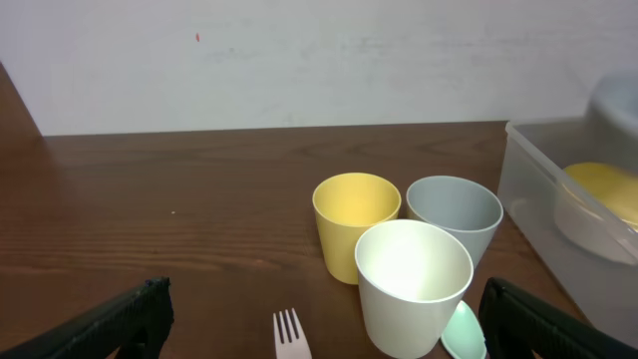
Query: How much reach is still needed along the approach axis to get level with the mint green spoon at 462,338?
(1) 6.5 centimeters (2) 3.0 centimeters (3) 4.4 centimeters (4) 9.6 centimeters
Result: (4)
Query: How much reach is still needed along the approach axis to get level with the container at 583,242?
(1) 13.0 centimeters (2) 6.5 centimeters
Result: (1)
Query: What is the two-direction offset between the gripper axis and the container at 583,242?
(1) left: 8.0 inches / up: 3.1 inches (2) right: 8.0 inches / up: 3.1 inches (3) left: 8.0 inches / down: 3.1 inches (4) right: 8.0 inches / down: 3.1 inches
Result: (4)
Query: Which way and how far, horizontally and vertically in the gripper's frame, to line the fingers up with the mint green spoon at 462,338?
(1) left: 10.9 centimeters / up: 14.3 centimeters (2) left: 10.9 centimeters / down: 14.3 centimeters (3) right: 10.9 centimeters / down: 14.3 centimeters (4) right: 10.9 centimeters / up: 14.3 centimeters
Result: (3)
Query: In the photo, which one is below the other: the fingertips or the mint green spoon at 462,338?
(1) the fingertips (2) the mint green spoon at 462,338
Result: (2)
